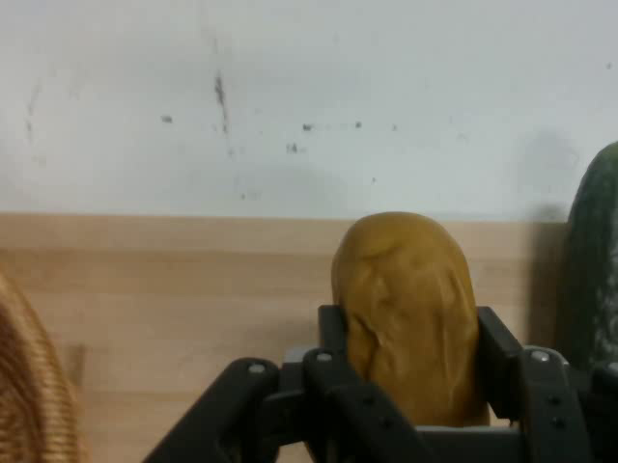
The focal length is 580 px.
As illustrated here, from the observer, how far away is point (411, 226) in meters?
0.177

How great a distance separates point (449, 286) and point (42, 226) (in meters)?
0.235

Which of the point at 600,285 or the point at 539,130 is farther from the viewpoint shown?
the point at 539,130

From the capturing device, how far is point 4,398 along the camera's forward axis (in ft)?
0.922

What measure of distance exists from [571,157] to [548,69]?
58 millimetres

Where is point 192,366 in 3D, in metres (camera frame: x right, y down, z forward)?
(-0.059, 0.068, 0.295)

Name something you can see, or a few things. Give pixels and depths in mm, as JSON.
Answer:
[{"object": "yellow-brown potato", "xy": [405, 310], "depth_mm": 162}, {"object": "white desk", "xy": [310, 95], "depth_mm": 353}, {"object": "wooden board", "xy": [173, 299], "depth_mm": 304}]

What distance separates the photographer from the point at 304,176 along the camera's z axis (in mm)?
337

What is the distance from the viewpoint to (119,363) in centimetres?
29.6

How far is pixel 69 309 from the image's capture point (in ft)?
0.995

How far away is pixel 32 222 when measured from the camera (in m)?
0.314

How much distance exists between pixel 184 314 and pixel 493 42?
245 mm

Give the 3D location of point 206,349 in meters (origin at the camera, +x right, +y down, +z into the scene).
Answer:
(-0.053, 0.061, 0.297)

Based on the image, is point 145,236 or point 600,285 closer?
point 600,285

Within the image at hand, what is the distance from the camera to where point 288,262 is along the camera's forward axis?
30.8 centimetres

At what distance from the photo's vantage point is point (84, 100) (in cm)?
35.7

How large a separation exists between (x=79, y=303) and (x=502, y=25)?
0.969 feet
